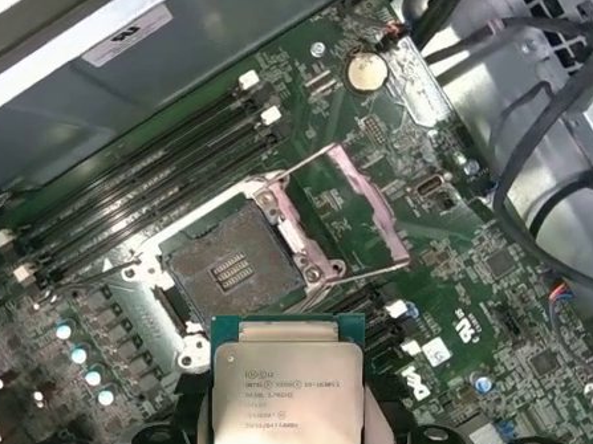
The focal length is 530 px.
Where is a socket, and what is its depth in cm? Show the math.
Location: (228, 265)
Edge pixels: (187, 299), (281, 239)
Size in the image = √((281 - 187)² + (299 - 239)²) = 112 px
True size ≈ 5.9 cm
Distance = focal length · true size / size in the image = 530 · 5.9 / 112 = 27.9 cm
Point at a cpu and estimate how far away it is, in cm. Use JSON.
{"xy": [285, 402], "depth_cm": 14.5}
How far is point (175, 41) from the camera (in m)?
0.197
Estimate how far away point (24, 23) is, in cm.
12.7
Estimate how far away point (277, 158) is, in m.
0.278
